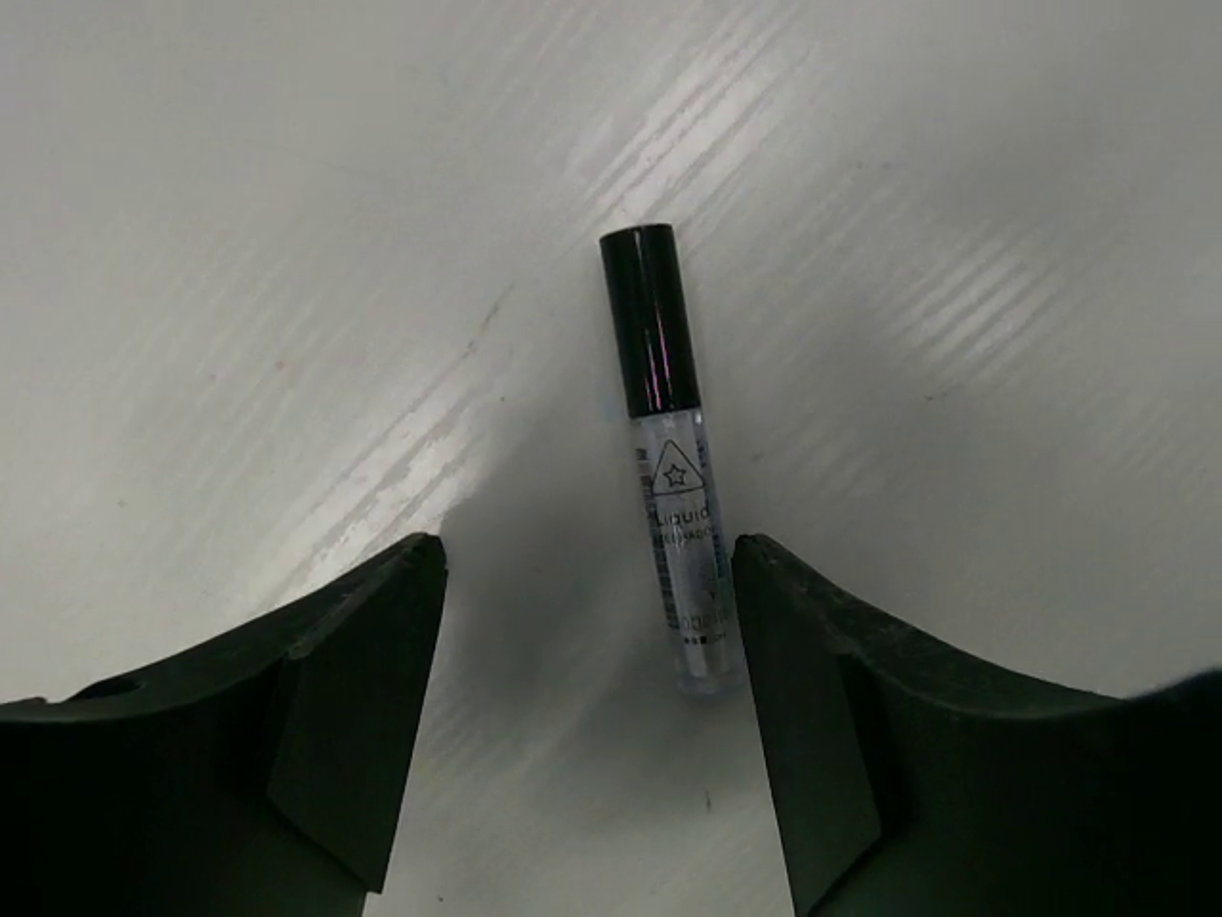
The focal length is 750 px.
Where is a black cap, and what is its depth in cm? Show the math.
Position in the image: (638, 253)
Endpoints: (635, 228), (664, 411)
Size in the image = √((664 − 635)² + (411 − 228)²) = 185 px
Real size ≈ 3.3 cm
Distance from the camera = focal length × real size / size in the image = 750 × 3.3 / 185 = 13.4 cm
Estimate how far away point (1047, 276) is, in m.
0.14
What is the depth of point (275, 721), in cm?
8.0
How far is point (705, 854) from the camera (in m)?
0.16
